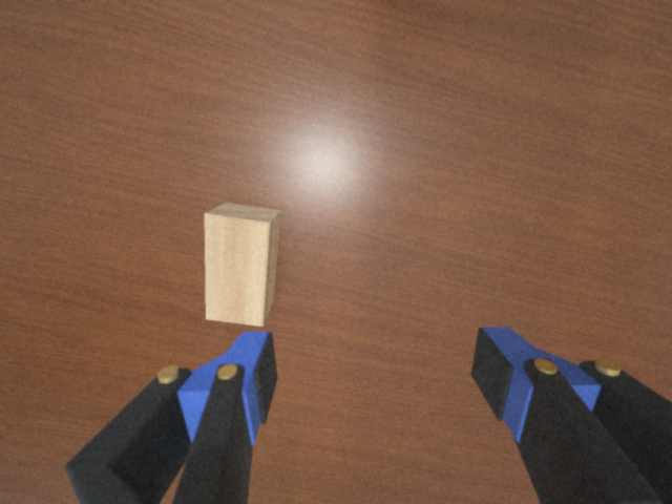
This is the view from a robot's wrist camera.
The straight-line distance between the spot at pixel x=610, y=145 and the block seen at x=240, y=263 is 0.195 m.
Weighing the block seen at x=240, y=263 against the spot at pixel x=363, y=297 for camera distance, the nearer is the block seen at x=240, y=263.
The distance between the lens and the spot at pixel x=411, y=66 is 0.133 m.
As for the spot at pixel x=97, y=315 and the spot at pixel x=266, y=172, the farther away is the spot at pixel x=97, y=315.
From the viewpoint of this photo, the spot at pixel x=610, y=145 is 0.144 m away.
From the viewpoint of this photo, the spot at pixel x=521, y=39 is 0.129 m away.
